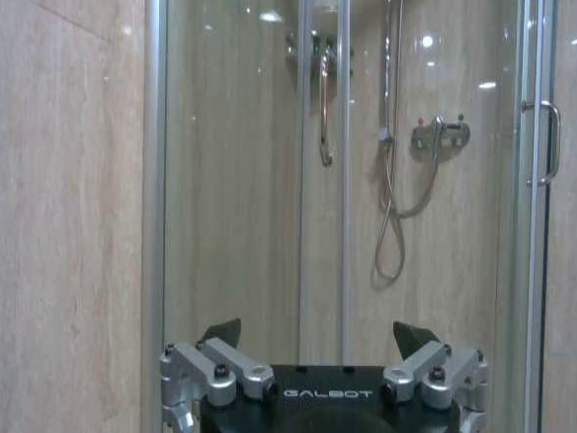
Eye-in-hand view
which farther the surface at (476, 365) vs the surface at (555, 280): the surface at (555, 280)
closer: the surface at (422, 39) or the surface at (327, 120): the surface at (327, 120)
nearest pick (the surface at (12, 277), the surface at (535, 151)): the surface at (12, 277)
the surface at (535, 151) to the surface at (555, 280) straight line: 44.1 centimeters
